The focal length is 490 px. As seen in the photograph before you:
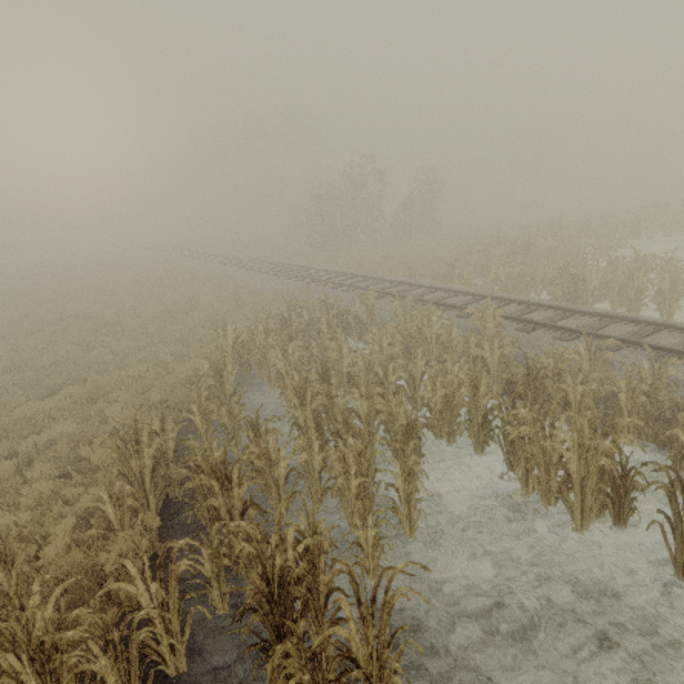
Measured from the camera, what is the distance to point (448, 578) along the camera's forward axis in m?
6.57

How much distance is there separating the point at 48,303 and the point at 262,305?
48.5 ft

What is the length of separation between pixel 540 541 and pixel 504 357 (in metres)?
5.87

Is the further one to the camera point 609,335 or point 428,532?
point 609,335

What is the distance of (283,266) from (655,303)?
70.3ft

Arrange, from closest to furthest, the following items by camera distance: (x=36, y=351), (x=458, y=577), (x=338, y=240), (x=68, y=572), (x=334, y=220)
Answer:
(x=458, y=577) < (x=68, y=572) < (x=36, y=351) < (x=334, y=220) < (x=338, y=240)

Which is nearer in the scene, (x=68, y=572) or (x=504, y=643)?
(x=504, y=643)

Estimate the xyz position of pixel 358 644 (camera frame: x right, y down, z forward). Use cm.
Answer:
(17, 271, 458)

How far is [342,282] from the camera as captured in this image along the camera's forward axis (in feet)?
77.7

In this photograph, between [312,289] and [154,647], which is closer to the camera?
[154,647]

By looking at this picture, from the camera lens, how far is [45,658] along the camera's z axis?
4.77 metres

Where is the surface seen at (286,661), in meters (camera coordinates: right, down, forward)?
(-0.48, 2.88, 4.67)

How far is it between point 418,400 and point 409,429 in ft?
8.50

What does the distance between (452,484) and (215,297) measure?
19867 millimetres

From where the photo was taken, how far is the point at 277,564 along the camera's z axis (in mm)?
5171

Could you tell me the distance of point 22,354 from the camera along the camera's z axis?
61.0 feet

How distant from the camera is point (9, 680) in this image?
464 cm

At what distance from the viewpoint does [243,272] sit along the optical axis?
31.4m

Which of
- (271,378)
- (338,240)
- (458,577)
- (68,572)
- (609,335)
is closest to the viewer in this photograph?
(458,577)

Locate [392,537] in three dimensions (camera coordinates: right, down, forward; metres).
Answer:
(0.79, 2.89, 7.46)

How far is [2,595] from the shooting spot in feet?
21.5
